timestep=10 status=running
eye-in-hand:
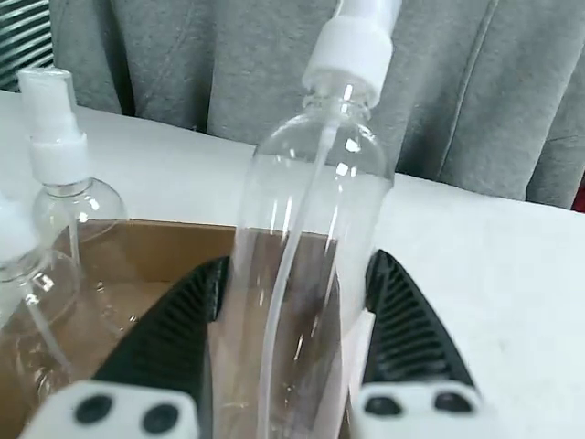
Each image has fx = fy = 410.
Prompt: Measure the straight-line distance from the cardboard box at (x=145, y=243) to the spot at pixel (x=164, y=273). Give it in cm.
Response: Somewhere around 2.7 centimeters.

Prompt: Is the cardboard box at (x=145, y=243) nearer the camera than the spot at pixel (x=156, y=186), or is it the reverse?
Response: The cardboard box at (x=145, y=243) is nearer.

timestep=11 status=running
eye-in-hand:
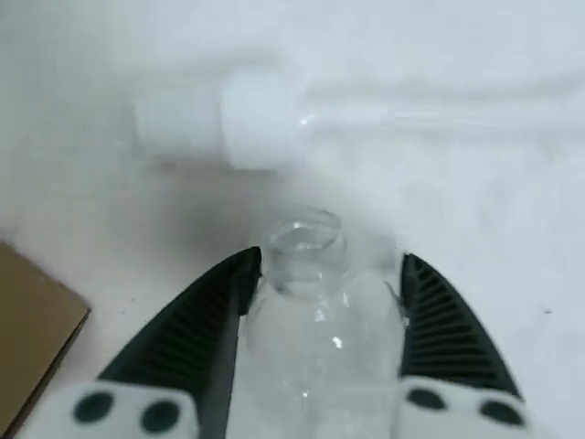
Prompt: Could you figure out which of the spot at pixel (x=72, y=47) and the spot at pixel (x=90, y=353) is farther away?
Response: The spot at pixel (x=90, y=353), by depth.

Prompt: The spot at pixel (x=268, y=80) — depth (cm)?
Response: I'd estimate 10.3 centimeters.

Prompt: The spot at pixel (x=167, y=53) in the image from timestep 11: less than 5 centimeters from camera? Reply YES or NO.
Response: NO

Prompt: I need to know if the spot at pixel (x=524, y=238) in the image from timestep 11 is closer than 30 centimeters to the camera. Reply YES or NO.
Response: YES

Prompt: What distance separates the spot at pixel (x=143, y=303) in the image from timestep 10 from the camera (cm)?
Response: 25.4 centimeters or so.

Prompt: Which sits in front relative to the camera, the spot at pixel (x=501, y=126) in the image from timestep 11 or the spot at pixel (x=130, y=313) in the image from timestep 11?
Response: The spot at pixel (x=501, y=126) in the image from timestep 11 sits closer.

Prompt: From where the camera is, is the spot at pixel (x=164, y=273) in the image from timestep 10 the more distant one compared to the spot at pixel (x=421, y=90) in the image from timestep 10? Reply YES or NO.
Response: NO

